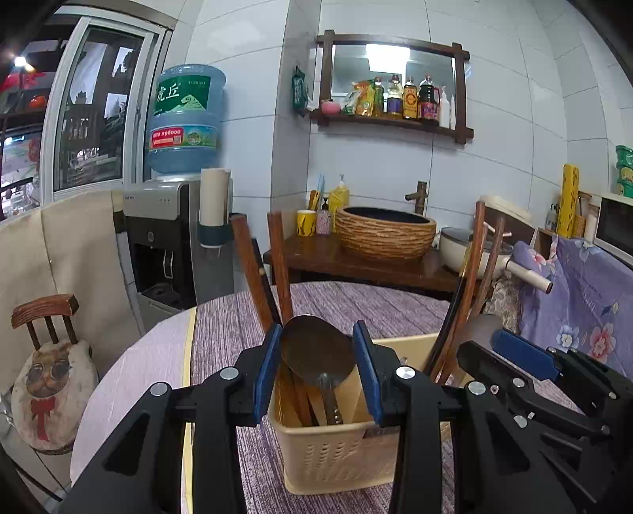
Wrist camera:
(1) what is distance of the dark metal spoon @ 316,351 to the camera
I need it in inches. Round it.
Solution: 5 in
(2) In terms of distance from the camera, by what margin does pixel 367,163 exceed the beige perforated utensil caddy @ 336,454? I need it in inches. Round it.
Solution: 37 in
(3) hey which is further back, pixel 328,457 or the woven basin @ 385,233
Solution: the woven basin @ 385,233
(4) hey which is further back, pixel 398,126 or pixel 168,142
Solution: pixel 398,126
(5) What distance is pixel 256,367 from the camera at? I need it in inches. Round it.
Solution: 3 in
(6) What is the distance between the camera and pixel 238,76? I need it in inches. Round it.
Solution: 26 in
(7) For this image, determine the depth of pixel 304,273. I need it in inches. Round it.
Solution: 33 in
